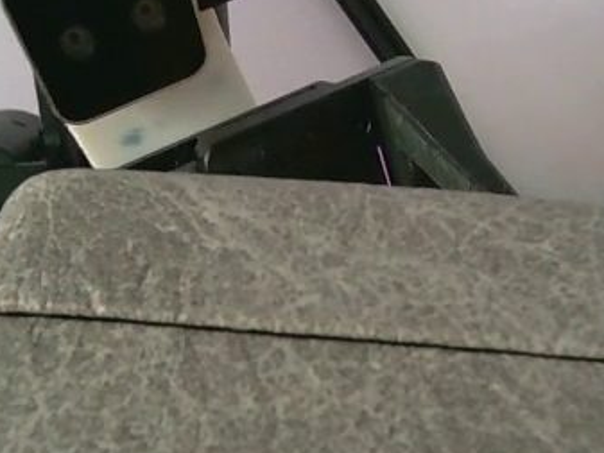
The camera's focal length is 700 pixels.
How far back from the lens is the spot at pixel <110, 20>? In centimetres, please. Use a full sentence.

In this image, the depth of the spot at pixel <110, 20> is roughly 17.3 cm.

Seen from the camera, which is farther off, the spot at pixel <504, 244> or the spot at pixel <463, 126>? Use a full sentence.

Of the spot at pixel <504, 244> and the spot at pixel <463, 126>, the one with the larger depth is the spot at pixel <463, 126>.

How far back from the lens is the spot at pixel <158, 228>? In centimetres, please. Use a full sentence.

The spot at pixel <158, 228> is at a depth of 6.4 cm.

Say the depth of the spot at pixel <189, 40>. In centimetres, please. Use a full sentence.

Relative to the camera, the spot at pixel <189, 40> sits at a depth of 18.6 cm.

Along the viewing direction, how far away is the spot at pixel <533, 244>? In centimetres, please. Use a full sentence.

From where the picture was taken, the spot at pixel <533, 244> is about 6.3 cm away.

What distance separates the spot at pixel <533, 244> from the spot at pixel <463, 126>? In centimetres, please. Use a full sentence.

The estimated distance from the spot at pixel <463, 126> to the spot at pixel <533, 244> is 11.8 cm.

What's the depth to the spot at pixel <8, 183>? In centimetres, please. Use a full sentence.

As far as I can tell, the spot at pixel <8, 183> is 25.8 cm from the camera.

